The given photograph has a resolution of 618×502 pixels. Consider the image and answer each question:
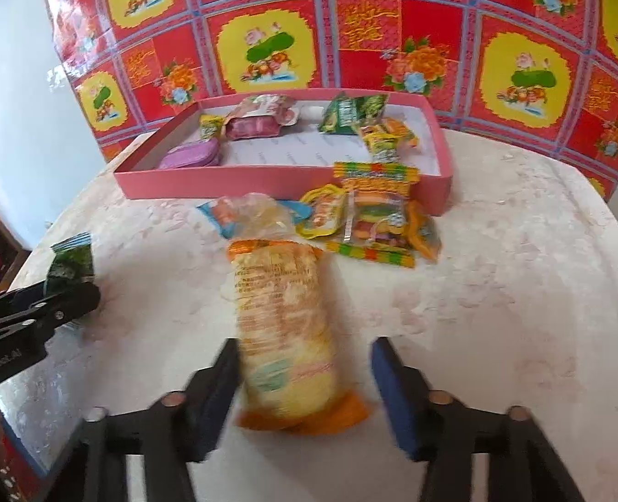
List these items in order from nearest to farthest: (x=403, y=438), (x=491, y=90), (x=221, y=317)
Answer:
(x=403, y=438)
(x=221, y=317)
(x=491, y=90)

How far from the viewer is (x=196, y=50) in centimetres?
26.5

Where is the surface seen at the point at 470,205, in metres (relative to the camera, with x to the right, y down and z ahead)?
(0.121, -0.036, 0.186)

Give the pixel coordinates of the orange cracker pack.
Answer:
(283,326)

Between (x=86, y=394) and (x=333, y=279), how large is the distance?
0.557 feet

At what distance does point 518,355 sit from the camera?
0.111 m

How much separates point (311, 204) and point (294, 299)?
0.071 m

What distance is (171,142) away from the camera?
0.288 meters

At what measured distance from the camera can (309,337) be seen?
0.111m

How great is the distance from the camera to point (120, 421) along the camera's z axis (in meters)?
0.060

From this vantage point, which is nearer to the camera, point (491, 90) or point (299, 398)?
point (299, 398)

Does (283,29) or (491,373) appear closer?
(491,373)

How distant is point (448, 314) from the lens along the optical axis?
0.133 metres

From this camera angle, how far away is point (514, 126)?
0.244 m

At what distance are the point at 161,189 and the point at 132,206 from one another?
0.044 metres

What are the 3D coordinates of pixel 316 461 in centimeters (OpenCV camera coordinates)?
(0.3, 8.8, 9.5)

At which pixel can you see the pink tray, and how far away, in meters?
(290, 179), 0.182 meters

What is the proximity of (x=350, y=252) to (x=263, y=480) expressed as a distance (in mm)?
126

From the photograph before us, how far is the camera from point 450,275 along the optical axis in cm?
14.8
